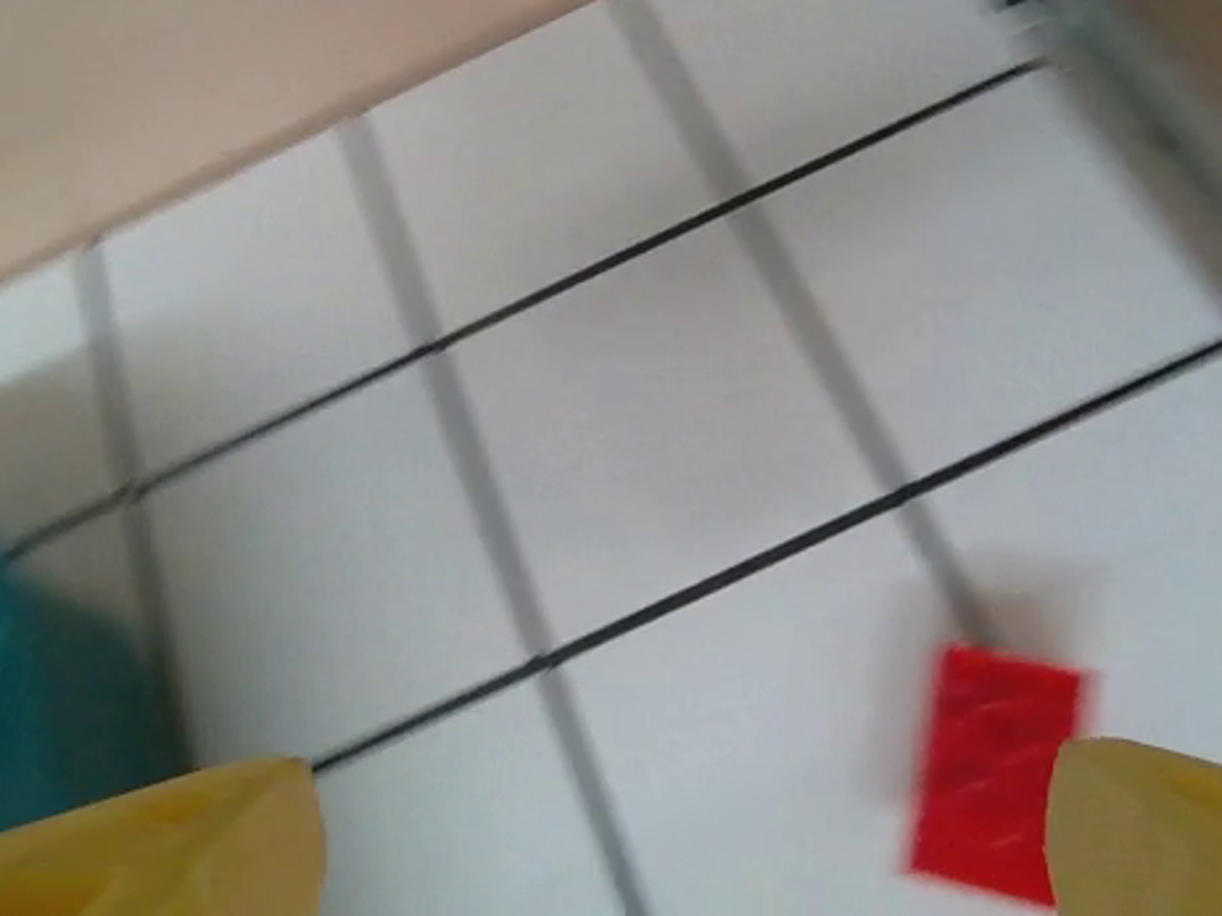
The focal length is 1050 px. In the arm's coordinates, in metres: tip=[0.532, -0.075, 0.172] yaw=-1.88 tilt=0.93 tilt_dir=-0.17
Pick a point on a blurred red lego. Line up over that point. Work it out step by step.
Blurred red lego: pixel (993, 761)
Where the gripper would land: (815, 873)
Error right in the picture ≈ 0.041 m
Error up in the picture ≈ 0.020 m
Picture right, in the arm's axes = (cos(yaw), sin(yaw)) = (cos(-1.88), sin(-1.88)) = (-0.304, -0.953)
Picture up, in the arm's axes = (-sin(yaw), cos(yaw)) = (0.953, -0.304)
Move = error right × picture right + error up × picture up = 0.041 × (-0.304, -0.953) + 0.020 × (0.953, -0.304) = (0.007, -0.045) m
Goal = tip + move = (0.532, -0.075) + (0.007, -0.045) = (0.539, -0.120) m
Length of the move = √(0.007² + (-0.045)²) = 0.046 m
Already lined up (within 0.02 m)? 0.046 ≥ 0.02, so no
